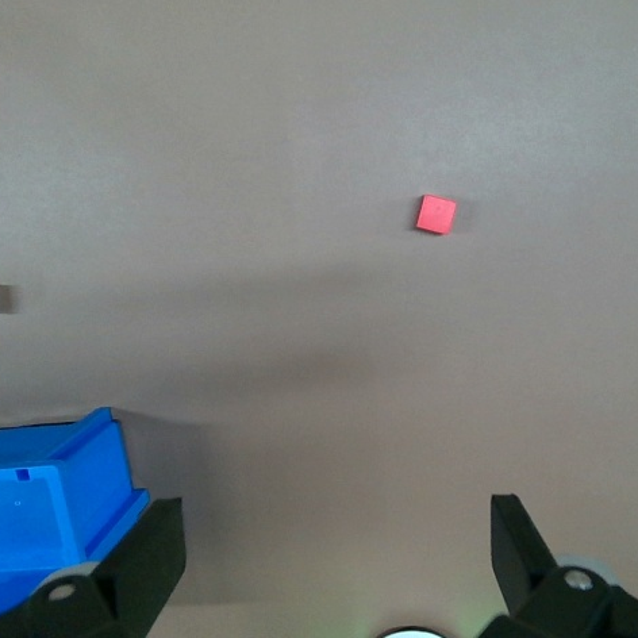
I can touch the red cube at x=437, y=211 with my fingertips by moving 8.3cm to the right, 12.3cm up and 40.1cm forward.
